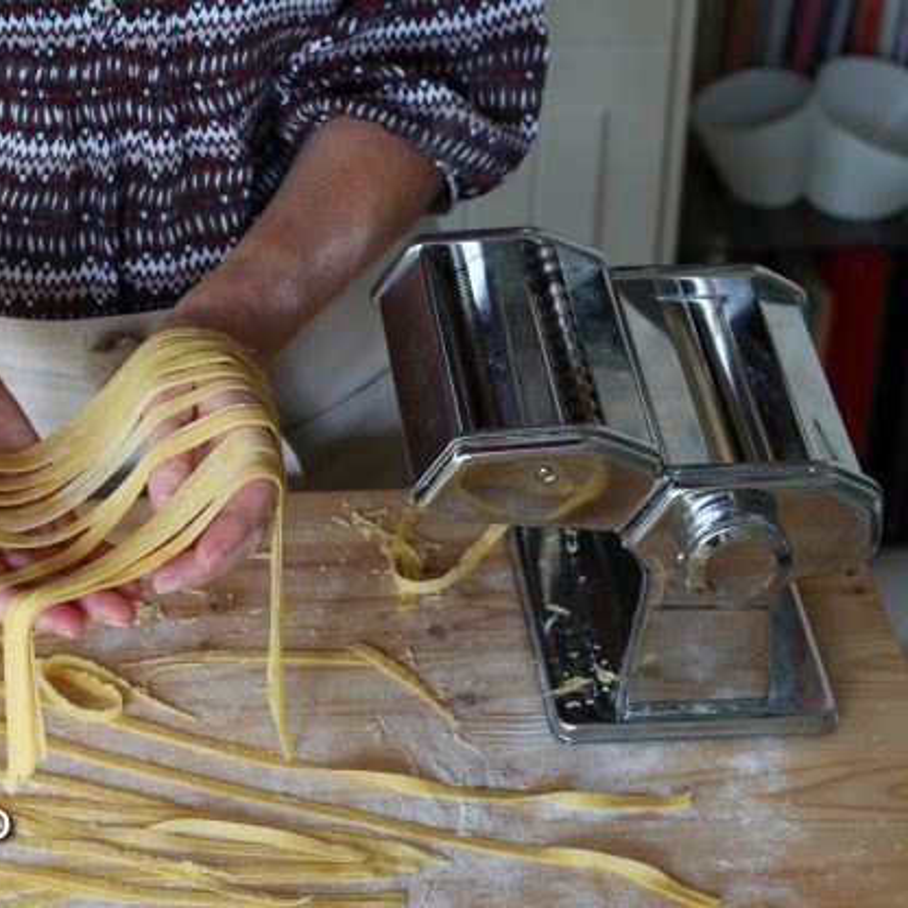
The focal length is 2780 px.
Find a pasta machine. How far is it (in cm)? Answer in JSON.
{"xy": [636, 474], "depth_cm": 118.6}
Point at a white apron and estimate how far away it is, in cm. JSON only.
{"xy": [55, 385], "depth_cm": 149.8}
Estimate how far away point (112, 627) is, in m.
1.32
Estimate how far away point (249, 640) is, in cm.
131.3
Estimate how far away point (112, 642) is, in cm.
131.4
